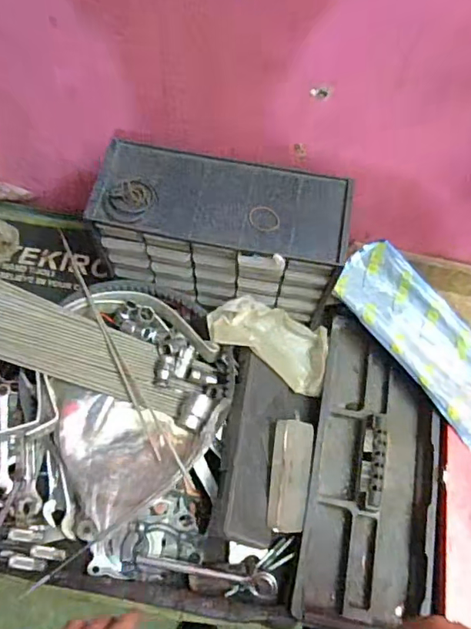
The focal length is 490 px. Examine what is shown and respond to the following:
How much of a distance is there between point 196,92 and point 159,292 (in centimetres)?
25.3

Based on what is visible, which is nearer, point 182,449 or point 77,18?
point 77,18

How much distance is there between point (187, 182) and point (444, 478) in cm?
49.1

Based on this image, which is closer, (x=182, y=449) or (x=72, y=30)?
(x=72, y=30)

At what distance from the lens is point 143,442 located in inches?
23.47

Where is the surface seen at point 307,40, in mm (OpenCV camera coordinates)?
(71, -270, 483)

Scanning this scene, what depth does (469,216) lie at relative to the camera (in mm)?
703

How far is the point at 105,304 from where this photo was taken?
0.657 metres

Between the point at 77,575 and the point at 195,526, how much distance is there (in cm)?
15.1

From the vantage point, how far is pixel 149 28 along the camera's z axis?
510 millimetres

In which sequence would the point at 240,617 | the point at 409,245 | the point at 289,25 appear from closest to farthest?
the point at 289,25 < the point at 240,617 < the point at 409,245

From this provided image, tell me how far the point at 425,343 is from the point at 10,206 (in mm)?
656

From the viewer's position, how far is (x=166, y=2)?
0.486m

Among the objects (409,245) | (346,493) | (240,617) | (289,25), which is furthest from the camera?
(409,245)

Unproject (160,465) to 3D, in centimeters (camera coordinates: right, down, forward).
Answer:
(-8.6, 17.3, 56.4)

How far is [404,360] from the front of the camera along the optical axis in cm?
64.9

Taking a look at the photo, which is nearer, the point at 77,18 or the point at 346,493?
the point at 77,18

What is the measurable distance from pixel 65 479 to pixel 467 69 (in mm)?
634

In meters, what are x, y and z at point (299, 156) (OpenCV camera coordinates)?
(0.079, -0.194, 0.604)

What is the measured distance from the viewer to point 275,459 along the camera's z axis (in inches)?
23.34

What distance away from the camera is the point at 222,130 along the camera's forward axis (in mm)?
612

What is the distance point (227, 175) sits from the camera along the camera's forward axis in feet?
1.917

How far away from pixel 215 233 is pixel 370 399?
32.5 cm
